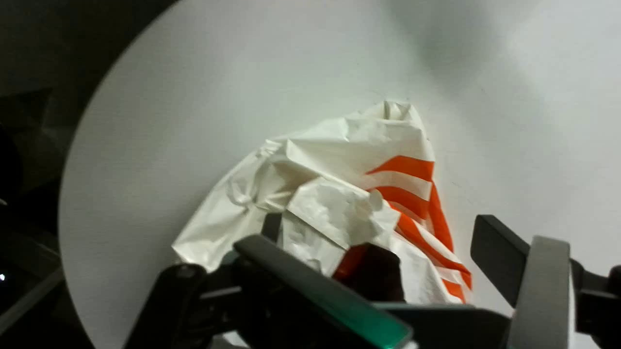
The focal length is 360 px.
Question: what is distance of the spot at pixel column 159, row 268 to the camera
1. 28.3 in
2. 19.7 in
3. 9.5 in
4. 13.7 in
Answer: 2

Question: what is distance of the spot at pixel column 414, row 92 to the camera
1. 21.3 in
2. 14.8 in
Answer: 2

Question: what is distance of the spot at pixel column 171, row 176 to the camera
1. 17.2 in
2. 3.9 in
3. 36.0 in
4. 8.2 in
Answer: 1

